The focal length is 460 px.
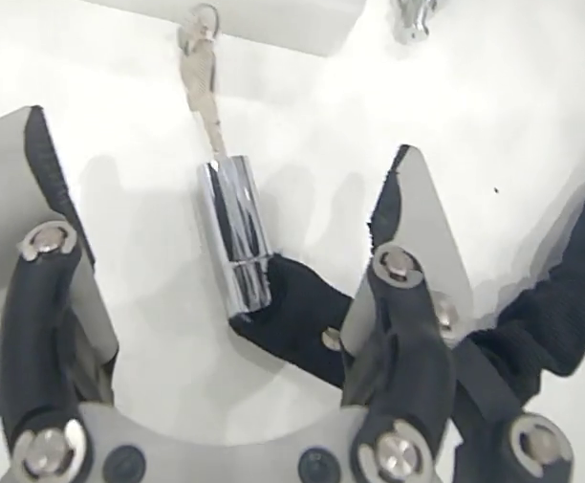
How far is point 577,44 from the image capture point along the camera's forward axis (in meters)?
0.20

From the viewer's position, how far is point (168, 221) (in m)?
0.16

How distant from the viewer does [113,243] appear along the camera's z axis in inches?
6.00

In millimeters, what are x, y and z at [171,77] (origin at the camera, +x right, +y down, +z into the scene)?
(-45, -60, 161)

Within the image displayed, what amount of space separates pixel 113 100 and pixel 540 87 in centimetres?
17.6

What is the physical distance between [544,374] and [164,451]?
16.3 cm

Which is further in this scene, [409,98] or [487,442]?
[409,98]

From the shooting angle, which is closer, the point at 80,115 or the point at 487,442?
the point at 487,442

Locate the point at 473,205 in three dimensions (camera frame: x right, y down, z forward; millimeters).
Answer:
(69, -14, 185)

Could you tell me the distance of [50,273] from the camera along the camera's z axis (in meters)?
0.08

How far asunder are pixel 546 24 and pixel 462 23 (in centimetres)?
4.1

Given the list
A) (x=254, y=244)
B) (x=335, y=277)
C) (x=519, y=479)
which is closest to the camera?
(x=519, y=479)

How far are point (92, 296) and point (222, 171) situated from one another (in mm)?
74

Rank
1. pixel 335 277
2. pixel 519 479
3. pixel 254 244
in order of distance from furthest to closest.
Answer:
1. pixel 335 277
2. pixel 254 244
3. pixel 519 479

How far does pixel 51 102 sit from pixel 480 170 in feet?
0.54

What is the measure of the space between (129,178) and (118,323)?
49 millimetres

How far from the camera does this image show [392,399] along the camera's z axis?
7.6cm

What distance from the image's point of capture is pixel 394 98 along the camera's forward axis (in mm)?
181

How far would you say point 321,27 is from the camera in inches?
6.06

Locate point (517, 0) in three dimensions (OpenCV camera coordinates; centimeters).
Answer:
(10.2, -10.6, 19.9)

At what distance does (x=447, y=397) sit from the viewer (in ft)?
0.26

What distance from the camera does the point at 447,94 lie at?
186mm
